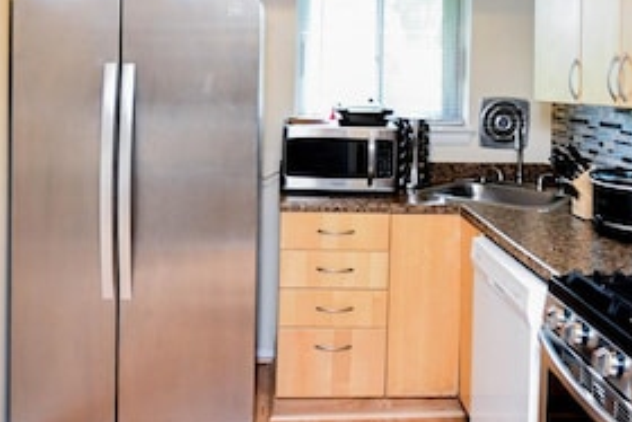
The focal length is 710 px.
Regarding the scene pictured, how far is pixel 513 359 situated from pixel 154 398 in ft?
4.44

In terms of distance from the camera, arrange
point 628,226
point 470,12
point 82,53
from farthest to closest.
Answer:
point 470,12
point 82,53
point 628,226

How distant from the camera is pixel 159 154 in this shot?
2554 millimetres

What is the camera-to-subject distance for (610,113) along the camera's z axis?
2.87 metres

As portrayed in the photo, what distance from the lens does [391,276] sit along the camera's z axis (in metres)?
2.80

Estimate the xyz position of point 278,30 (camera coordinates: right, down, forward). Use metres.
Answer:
(-0.17, -0.87, 3.34)

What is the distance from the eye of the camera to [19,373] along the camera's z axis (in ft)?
8.58

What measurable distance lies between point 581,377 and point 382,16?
7.69 ft

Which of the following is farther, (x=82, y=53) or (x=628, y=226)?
(x=82, y=53)

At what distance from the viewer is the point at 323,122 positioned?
3033mm

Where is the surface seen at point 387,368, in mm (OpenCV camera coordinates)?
(286, 616, 2852)

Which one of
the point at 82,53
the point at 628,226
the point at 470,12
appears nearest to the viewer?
the point at 628,226

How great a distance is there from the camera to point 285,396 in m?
2.87

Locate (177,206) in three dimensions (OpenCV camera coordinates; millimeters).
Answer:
(-499, -23, 2584)

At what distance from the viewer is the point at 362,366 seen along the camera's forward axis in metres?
2.85

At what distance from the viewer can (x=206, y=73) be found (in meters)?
2.52

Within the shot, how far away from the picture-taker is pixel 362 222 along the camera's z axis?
2.77m

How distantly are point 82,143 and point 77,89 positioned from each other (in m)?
0.19

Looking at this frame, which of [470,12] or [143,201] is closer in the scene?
[143,201]

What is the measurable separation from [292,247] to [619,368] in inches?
62.7

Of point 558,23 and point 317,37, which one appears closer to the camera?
point 558,23

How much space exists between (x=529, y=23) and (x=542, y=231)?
157 centimetres

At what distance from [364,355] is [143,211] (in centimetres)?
103
